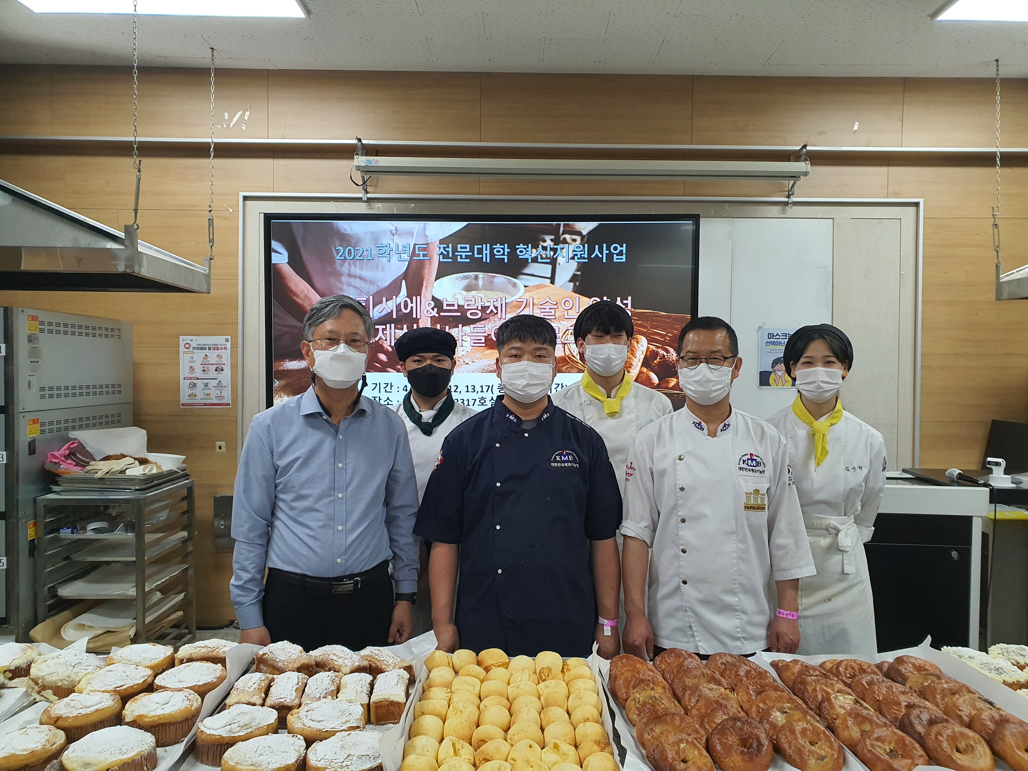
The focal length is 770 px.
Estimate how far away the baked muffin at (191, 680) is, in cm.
165.8
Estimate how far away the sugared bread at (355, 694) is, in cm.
159.5
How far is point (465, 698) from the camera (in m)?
1.54
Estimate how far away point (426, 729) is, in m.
1.44
